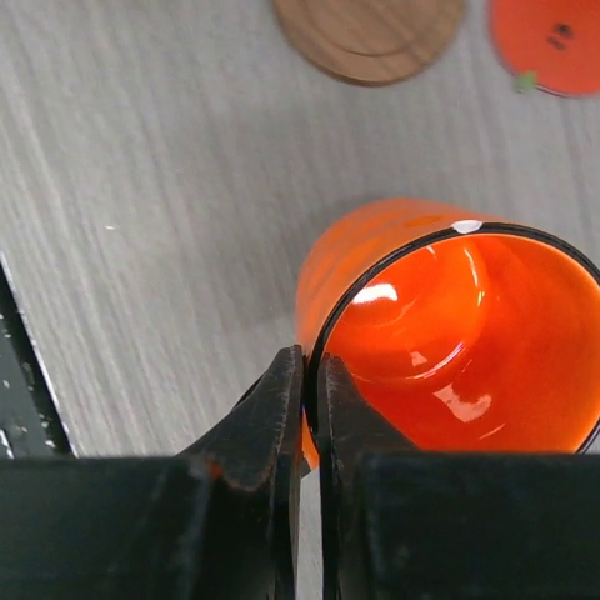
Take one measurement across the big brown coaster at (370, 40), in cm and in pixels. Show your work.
Physical span: about 7.1 cm
Edges: (290, 43), (448, 43)
Span in the image = 448 - 290 = 158 px
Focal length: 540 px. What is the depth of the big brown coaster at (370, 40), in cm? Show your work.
Distance from the camera = focal length * physical span / span in the image = 540 * 7.1 / 158 = 24.3 cm
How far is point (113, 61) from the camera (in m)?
0.224
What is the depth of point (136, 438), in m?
0.251
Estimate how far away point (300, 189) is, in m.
0.246
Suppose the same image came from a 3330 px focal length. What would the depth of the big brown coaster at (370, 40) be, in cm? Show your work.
Distance from the camera = focal length * physical span / span in the image = 3330 * 7.1 / 158 = 149.6 cm
